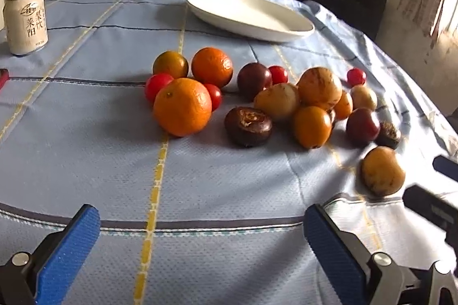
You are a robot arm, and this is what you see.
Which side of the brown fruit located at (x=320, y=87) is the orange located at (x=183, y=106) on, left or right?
left
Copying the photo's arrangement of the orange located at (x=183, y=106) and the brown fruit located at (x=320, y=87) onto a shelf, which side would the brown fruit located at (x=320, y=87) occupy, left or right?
right
